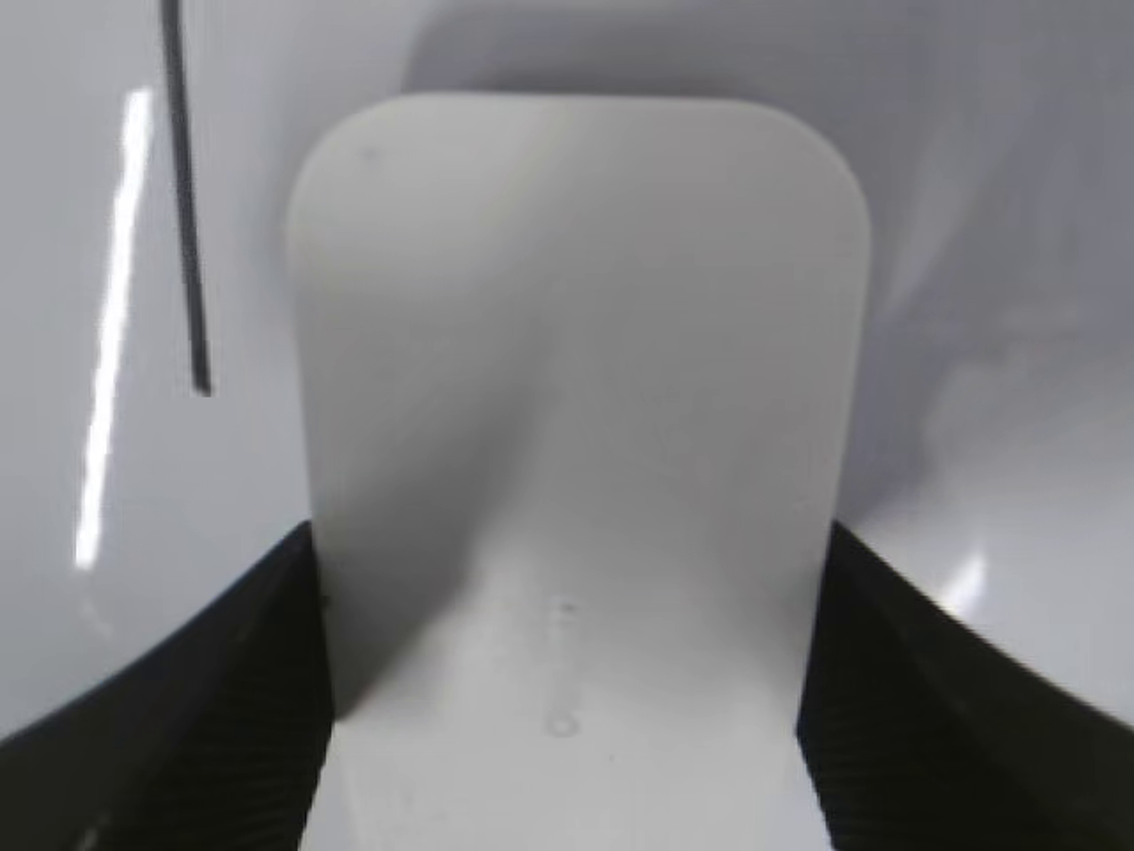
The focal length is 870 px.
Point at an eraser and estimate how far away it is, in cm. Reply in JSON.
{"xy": [574, 408], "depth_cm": 9.1}
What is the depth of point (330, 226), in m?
0.085
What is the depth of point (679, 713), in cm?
10.5
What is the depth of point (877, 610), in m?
0.092
